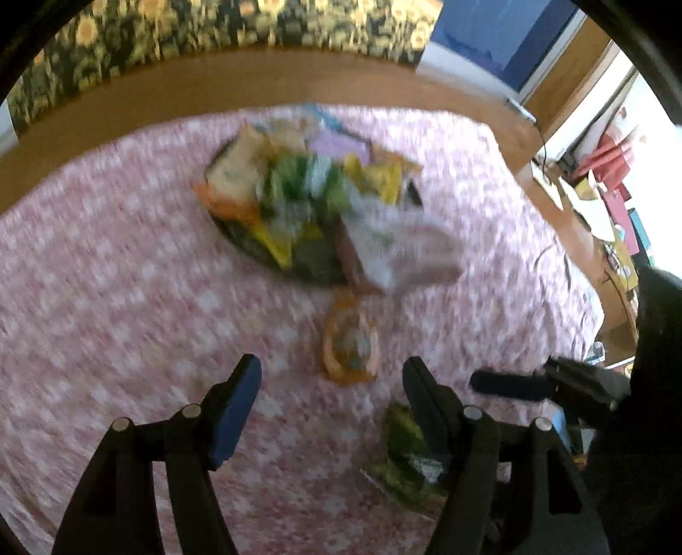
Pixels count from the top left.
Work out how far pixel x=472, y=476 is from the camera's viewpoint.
about 4.6 cm
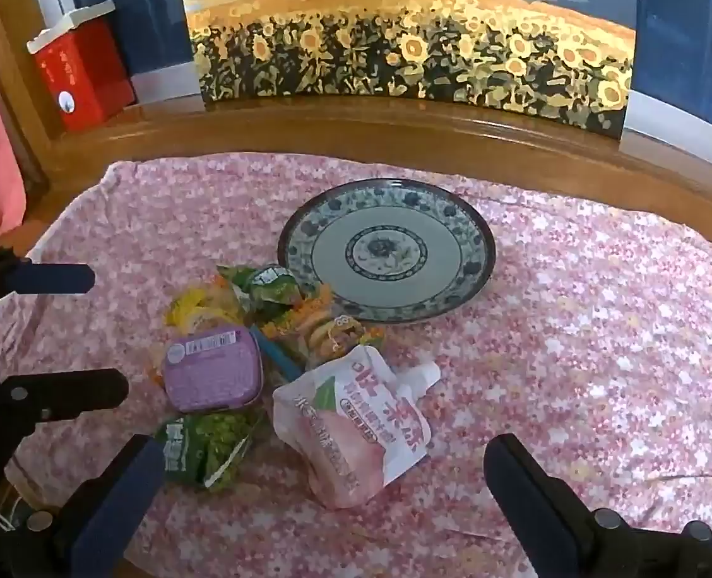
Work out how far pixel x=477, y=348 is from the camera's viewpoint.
about 25.2 cm
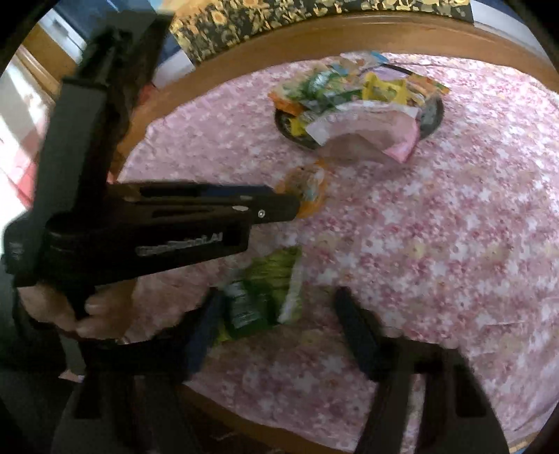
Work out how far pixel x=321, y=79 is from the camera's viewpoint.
about 14.7 cm
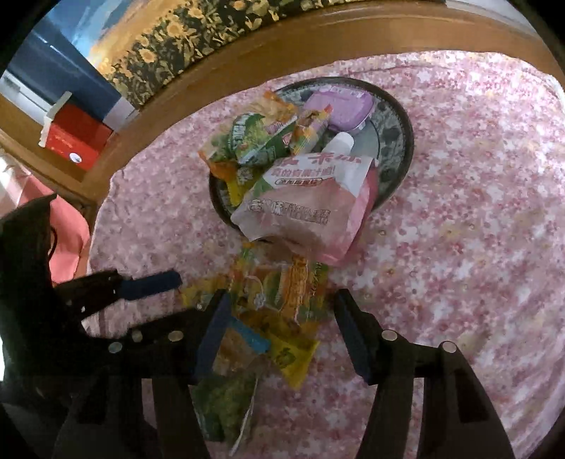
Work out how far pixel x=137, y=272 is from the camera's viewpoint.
about 22.0 cm
